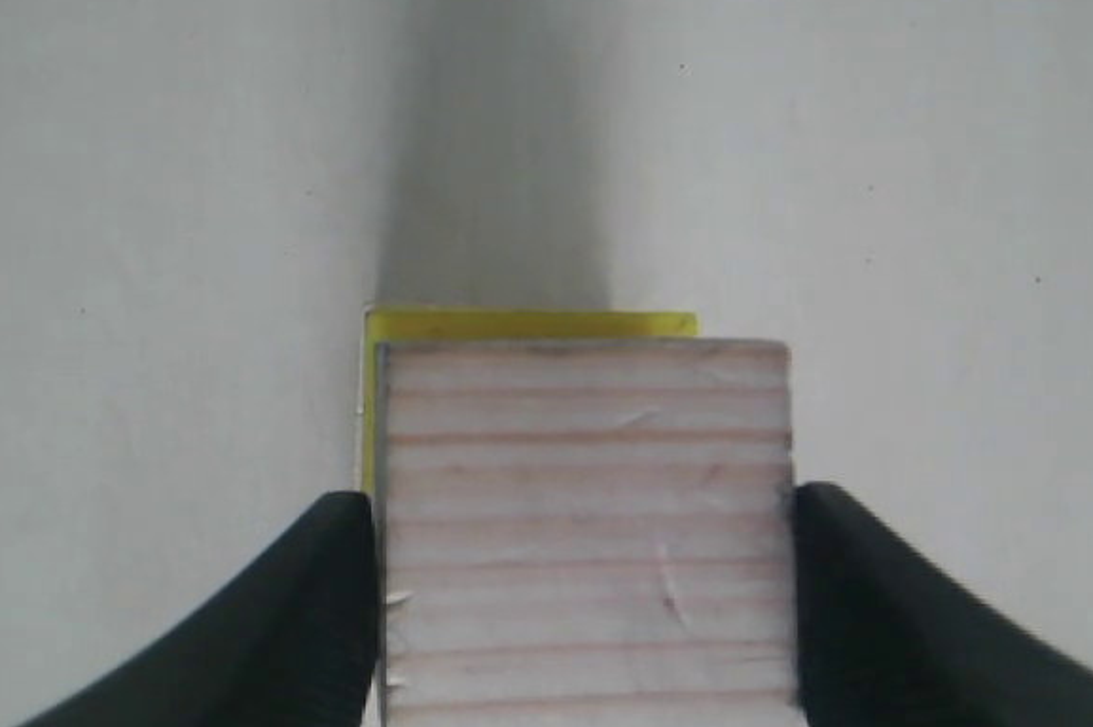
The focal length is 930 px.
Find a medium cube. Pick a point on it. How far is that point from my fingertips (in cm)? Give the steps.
Where the fingertips would meet: at (581, 559), depth ≈ 12.0 cm
Medium cube: at (588, 534), depth ≈ 10.8 cm
Ahead = object depth - fingertip depth = 10.8 - 12.0 = -1.2 cm
Right of the fingertips ≈ 0.1 cm
Down from the fingertips ≈ -0.6 cm
Total distance = sqrt(ahead^2 + right^2 + down^2) = sqrt((-1.2)^2 + 0.1^2 + (-0.6)^2) = 1.3 cm
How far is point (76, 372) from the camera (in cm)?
28.2
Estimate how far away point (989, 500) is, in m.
0.327
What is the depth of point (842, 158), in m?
0.335
